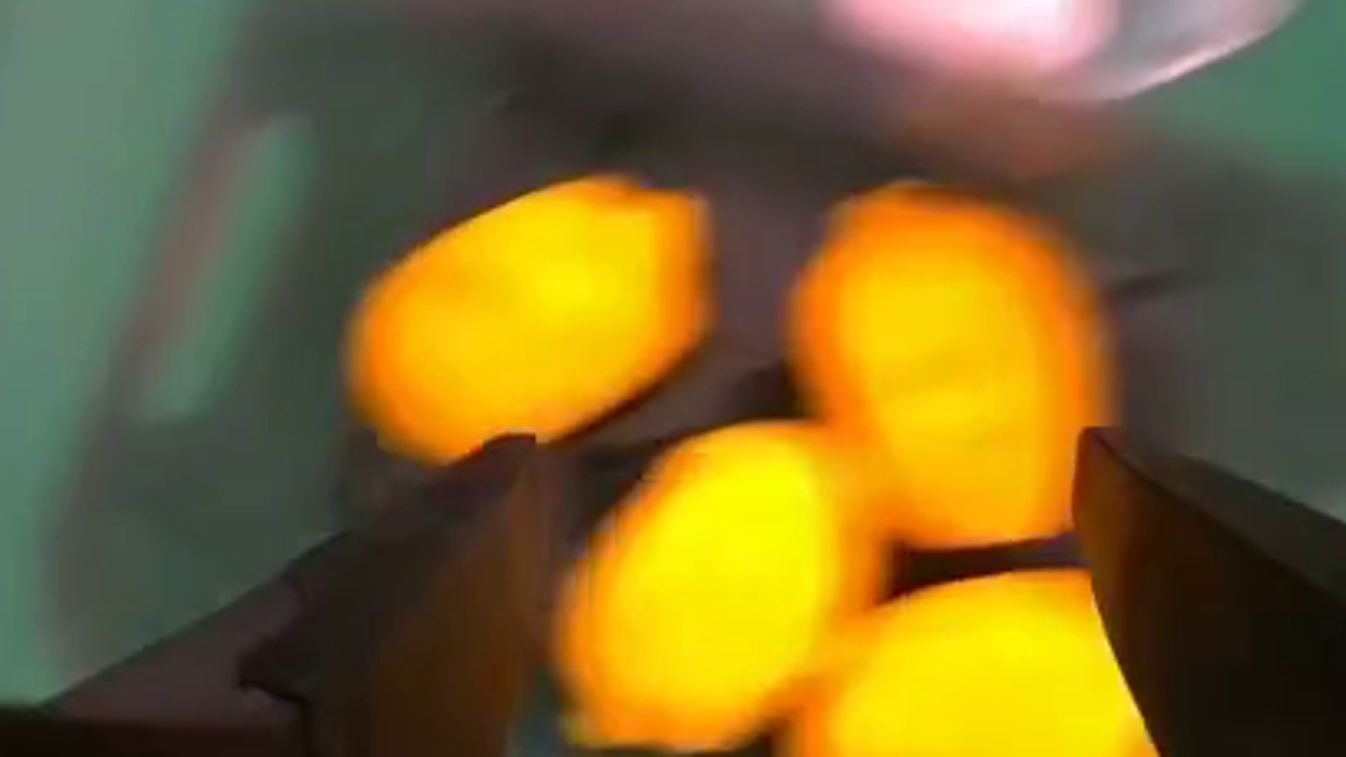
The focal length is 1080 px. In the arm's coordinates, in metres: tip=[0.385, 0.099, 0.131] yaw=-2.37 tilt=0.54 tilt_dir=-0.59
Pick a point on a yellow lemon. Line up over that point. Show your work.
Yellow lemon: pixel (735, 560)
Where the gripper would land: (813, 493)
Gap right in the image ≈ -0.015 m
Gap up in the image ≈ -0.012 m
Image right, in the arm's axes = (cos(yaw), sin(yaw)) = (cos(-2.37), sin(-2.37)) = (-0.717, -0.697)
Image up, in the arm's axes = (-sin(yaw), cos(yaw)) = (0.697, -0.717)
Move = gap right × image right + gap up × image up = -0.015 × (-0.717, -0.697) + (-0.012) × (0.697, -0.717) = (0.002, 0.019) m
New position = tip + move = (0.385, 0.099) + (0.002, 0.019) = (0.387, 0.118) m
Distance to move = √(0.002² + 0.019²) = 0.019 m
Lined up already (within 0.02 m)? 0.019 < 0.02, so yes
